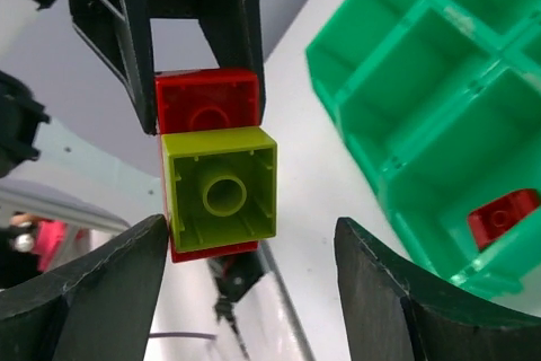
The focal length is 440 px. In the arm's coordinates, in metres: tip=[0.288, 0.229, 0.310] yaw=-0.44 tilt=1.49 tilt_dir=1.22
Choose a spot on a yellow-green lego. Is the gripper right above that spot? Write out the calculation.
Yellow-green lego: pixel (223, 190)
Going straight down, the gripper lands at: (250, 222)
Error right in the picture ≈ 0.009 m (measured parallel to the ground, though from here the point appears left of the landing spot)
Error up in the picture ≈ 0.002 m
Picture right, in the arm's axes = (cos(yaw), sin(yaw)) = (cos(-0.44), sin(-0.44)) = (0.905, -0.426)
Picture up, in the arm's axes = (-sin(yaw), cos(yaw)) = (0.426, 0.905)
Move = error right · picture right + error up · picture up = 0.009 · (0.905, -0.426) + 0.002 · (0.426, 0.905) = (0.009, -0.002) m
Target = tip + move = (0.288, 0.229) + (0.009, -0.002) = (0.297, 0.227) m
Length of the move = √(0.009² + (-0.002)²) = 0.009 m
Lined up (within 0.02 m)? 0.009 < 0.02, so yes
